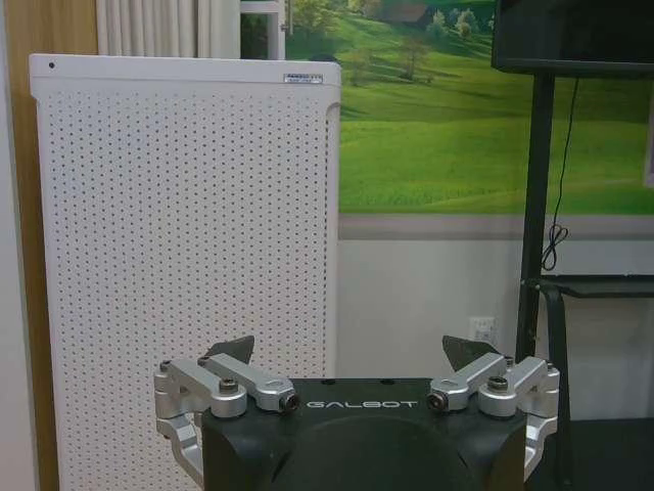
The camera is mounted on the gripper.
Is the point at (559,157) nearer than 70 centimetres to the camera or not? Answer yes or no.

No

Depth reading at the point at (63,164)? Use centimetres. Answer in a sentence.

The z-distance from the camera to the point at (63,164) is 72 centimetres.

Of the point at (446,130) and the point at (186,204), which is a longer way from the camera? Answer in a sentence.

In this photo, of the point at (446,130) and the point at (186,204), the more distant one is the point at (446,130).

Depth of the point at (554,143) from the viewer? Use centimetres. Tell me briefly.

The depth at the point at (554,143) is 127 centimetres.

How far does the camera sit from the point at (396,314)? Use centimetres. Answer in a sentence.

The range from the camera to the point at (396,314) is 132 centimetres.

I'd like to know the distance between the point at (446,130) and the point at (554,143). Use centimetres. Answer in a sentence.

The distance of the point at (446,130) from the point at (554,143) is about 35 centimetres.

